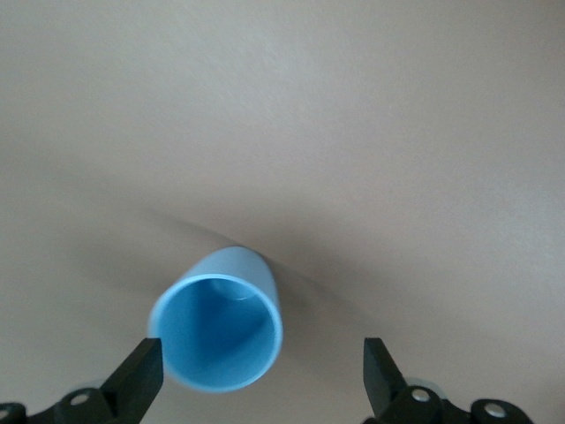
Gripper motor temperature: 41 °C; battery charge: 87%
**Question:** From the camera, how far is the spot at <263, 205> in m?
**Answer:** Approx. 0.280 metres

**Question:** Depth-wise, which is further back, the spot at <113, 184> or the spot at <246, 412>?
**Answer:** The spot at <246, 412>

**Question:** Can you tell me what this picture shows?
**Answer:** A light blue cup lies on its side on a plain pale surface, with its open end facing the camera and two black gripper fingers at the bottom edge.

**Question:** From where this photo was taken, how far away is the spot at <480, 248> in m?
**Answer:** Approx. 0.291 metres

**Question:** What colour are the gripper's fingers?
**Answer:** Black

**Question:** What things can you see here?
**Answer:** I can see a cup, two gripper fingers and a plain surface.

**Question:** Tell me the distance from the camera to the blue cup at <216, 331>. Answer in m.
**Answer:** Approx. 0.256 metres

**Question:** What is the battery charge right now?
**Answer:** 87%

